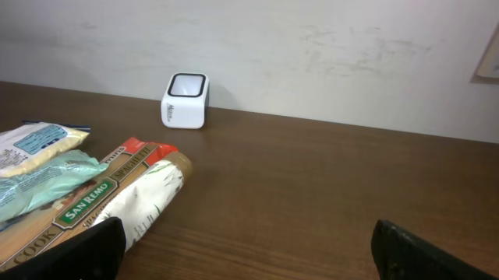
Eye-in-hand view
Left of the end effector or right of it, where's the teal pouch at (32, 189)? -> left
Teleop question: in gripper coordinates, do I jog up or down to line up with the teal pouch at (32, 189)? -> down
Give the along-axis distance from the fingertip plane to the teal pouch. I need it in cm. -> 15.5
